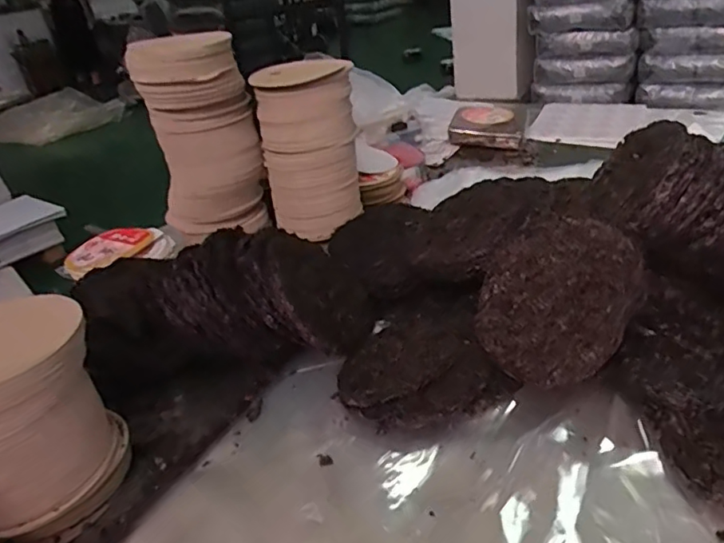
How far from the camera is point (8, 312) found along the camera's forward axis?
59.2cm

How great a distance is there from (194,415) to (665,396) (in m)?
0.560

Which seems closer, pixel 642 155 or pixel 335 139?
pixel 642 155

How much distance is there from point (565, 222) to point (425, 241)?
8.90 inches

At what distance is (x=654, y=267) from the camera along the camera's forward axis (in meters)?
0.715

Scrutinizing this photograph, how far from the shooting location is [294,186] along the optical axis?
0.981 metres

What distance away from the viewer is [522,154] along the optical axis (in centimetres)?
136.5

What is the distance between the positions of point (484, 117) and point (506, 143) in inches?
4.15

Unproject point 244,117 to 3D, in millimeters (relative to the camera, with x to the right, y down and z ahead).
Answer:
(-188, -248, 924)

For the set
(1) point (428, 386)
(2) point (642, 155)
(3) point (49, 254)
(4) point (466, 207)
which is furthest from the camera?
(3) point (49, 254)

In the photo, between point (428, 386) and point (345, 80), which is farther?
point (345, 80)

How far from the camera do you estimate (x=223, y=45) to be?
857mm

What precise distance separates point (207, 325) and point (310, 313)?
5.11 inches

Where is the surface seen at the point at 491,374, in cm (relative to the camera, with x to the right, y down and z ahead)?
(15.6, 12.3, 66.7)

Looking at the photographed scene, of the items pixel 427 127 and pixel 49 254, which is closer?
pixel 427 127

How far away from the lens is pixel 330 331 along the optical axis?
2.408ft

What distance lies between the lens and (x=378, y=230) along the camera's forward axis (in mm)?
966

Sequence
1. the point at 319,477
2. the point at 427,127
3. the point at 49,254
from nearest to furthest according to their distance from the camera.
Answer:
the point at 319,477
the point at 427,127
the point at 49,254

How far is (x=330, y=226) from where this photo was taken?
3.190 feet

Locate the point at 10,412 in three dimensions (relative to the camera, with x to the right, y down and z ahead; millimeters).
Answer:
(-307, 123, 514)

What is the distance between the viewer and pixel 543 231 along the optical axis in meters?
0.701

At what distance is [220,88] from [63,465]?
1.864 feet

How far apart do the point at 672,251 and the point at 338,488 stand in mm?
512
